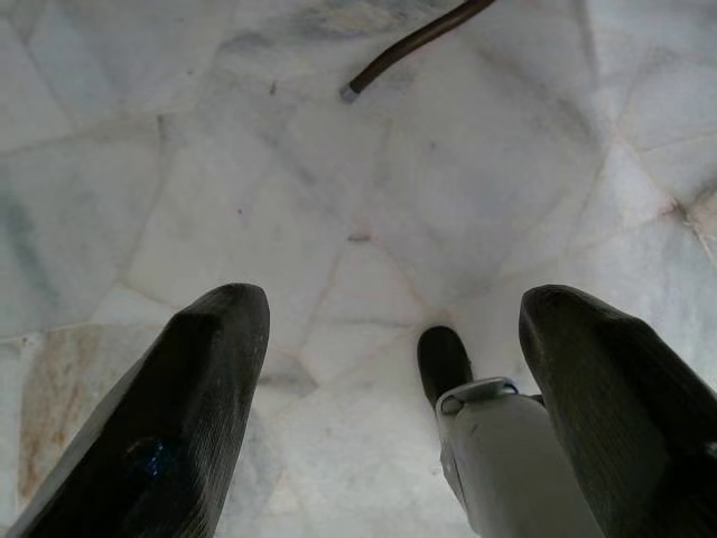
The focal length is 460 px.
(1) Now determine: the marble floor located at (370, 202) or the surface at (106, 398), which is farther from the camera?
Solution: marble floor located at (370, 202)
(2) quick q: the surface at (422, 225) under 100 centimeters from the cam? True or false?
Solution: true
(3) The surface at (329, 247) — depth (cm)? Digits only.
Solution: 68.8
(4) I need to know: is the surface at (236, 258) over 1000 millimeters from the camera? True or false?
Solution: false
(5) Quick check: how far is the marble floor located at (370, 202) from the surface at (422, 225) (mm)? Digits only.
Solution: 88
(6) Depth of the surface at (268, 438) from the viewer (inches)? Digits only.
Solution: 26.0
